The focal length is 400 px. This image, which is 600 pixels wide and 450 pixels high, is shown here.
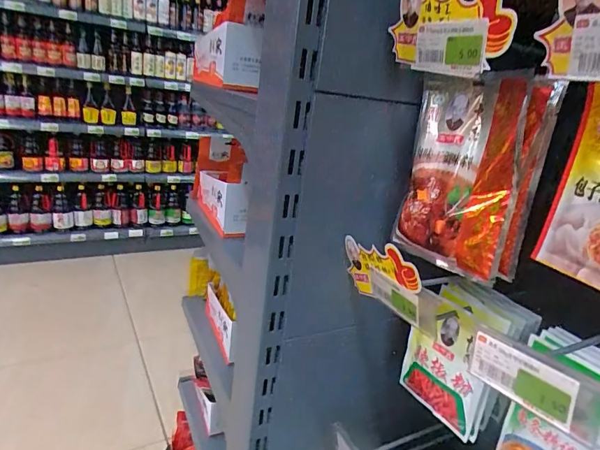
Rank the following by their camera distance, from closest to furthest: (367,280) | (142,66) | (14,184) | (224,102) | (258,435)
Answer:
(367,280), (258,435), (224,102), (14,184), (142,66)

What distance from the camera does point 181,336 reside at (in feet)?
6.819

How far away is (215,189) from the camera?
29.06 inches

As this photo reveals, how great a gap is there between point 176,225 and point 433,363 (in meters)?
2.249

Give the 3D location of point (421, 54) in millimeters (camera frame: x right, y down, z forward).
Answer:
(113, -159, 373)

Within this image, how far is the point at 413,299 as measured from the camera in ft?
1.330

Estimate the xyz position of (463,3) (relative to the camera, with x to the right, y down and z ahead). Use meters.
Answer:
(0.132, -0.178, 0.323)

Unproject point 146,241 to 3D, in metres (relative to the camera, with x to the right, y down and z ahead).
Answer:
(-0.951, 0.102, 2.486)

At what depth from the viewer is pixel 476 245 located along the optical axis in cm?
40.3

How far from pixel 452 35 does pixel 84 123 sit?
218.5 cm

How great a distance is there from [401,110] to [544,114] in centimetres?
16.0

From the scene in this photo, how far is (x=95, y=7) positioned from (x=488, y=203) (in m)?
2.430

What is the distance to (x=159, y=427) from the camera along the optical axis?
1402 millimetres

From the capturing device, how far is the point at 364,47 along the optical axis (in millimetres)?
376

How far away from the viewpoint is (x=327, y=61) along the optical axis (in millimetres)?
370

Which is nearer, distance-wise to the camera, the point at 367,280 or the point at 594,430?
the point at 594,430

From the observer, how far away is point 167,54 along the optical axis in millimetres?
2213

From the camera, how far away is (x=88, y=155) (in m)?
2.202

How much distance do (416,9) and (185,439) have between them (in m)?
1.137

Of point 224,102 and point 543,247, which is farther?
point 224,102

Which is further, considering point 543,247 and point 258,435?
point 258,435

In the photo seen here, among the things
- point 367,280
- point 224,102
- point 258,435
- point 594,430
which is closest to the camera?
point 594,430

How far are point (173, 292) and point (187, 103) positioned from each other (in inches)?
42.85
